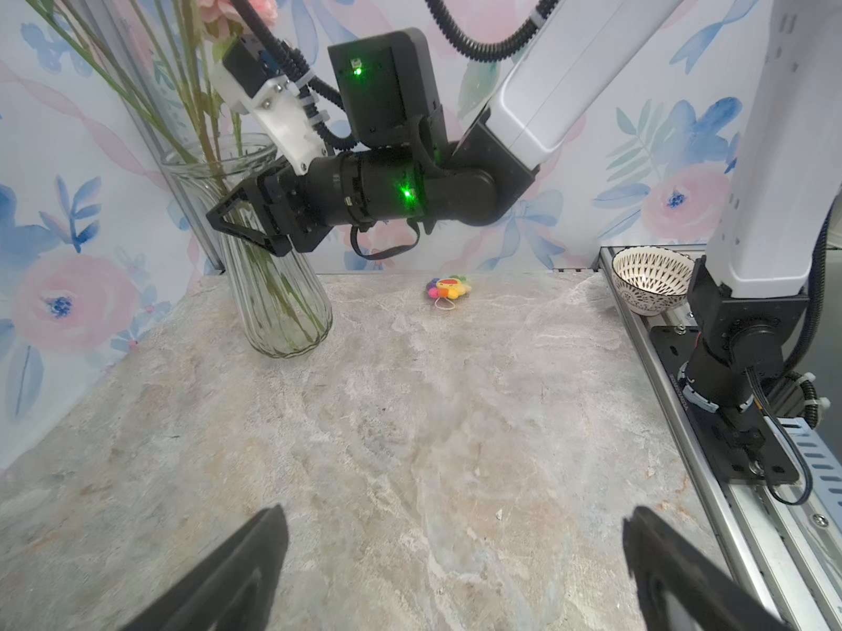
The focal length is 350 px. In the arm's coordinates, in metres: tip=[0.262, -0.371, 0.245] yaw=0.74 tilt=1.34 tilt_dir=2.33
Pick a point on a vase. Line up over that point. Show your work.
Vase: pixel (285, 307)
Spot straight below the gripper: below the picture
Error right in the picture ~ -0.213 m
Error up in the picture ~ 0.300 m
Picture right, in the arm's axes = (cos(yaw), sin(yaw)) = (cos(0.74), sin(0.74)) = (0.738, 0.674)
Picture up, in the arm's axes = (-sin(yaw), cos(yaw)) = (-0.674, 0.738)
Move = error right * picture right + error up * picture up = -0.213 * (0.738, 0.674) + 0.300 * (-0.674, 0.738) = (-0.359, 0.078) m
New position = tip + move = (0.262, -0.371) + (-0.359, 0.078) = (-0.097, -0.293) m
Distance to move = sqrt((-0.359)**2 + 0.078**2) = 0.367 m
Lined up before the move (within 0.02 m)? 0.367 >= 0.02, so no
